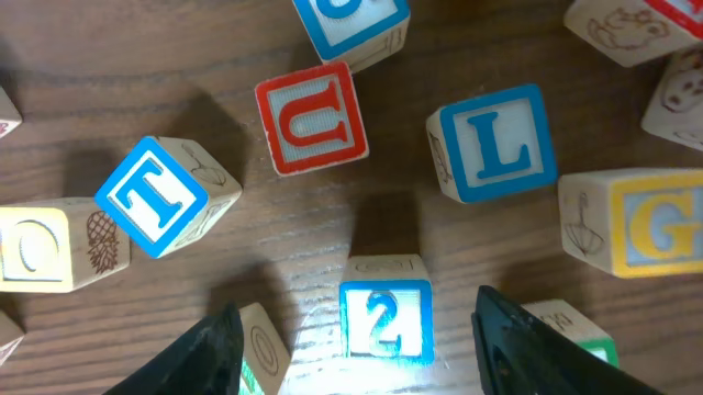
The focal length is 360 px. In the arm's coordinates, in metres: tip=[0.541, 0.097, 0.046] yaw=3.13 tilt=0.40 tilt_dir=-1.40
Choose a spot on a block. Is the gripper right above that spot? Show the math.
Block: at (169, 192)
Spot straight below the gripper: (352, 302)
Gap right in the image ≈ -0.059 m
Gap up in the image ≈ 0.035 m
Image right, in the arm's axes = (cos(yaw), sin(yaw)) = (cos(3.13), sin(3.13)) = (-1.000, 0.012)
Image up, in the arm's axes = (-sin(yaw), cos(yaw)) = (-0.012, -1.000)
Move = gap right · image right + gap up · image up = -0.059 · (-1.000, 0.012) + 0.035 · (-0.012, -1.000) = (0.059, -0.036) m
Target = tip + move = (0.541, 0.097) + (0.059, -0.036) = (0.600, 0.061) m
Distance to move = √(0.059² + (-0.036)²) = 0.069 m
Lined up (within 0.02 m)? 0.069 ≥ 0.02, so no
